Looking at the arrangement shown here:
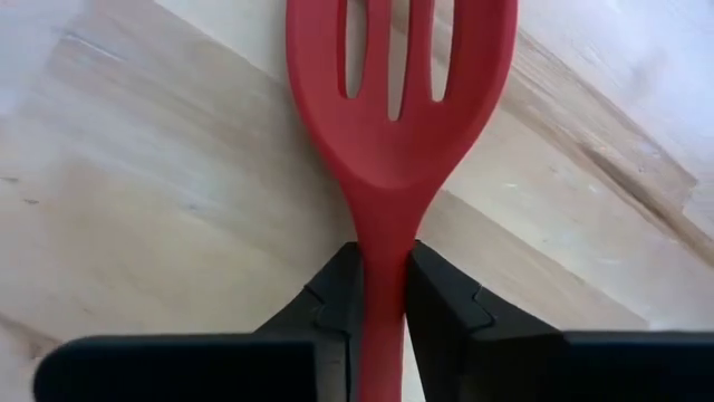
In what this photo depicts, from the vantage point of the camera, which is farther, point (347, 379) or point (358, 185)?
point (358, 185)

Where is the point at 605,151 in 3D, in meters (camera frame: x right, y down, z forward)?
(0.089, -0.018, 0.129)

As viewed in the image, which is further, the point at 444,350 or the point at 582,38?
the point at 582,38

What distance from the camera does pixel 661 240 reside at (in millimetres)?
140

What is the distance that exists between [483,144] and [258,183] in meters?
0.071

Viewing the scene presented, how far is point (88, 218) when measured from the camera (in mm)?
93

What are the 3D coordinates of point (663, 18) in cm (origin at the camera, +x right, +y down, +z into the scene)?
(10.9, -6.4, 12.7)

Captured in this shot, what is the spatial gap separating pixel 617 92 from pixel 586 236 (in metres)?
0.052

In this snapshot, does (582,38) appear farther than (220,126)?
Yes

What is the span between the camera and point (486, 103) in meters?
0.099

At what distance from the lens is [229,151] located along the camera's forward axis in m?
0.099

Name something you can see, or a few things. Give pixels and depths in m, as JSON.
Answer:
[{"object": "red slotted spoon", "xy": [398, 101], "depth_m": 0.105}]

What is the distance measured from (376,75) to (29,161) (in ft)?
0.295

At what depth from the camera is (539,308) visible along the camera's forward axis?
0.130 metres

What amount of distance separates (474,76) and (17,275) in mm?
129

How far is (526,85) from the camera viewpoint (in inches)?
4.65

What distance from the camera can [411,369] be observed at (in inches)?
4.70

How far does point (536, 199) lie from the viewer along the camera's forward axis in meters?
0.124
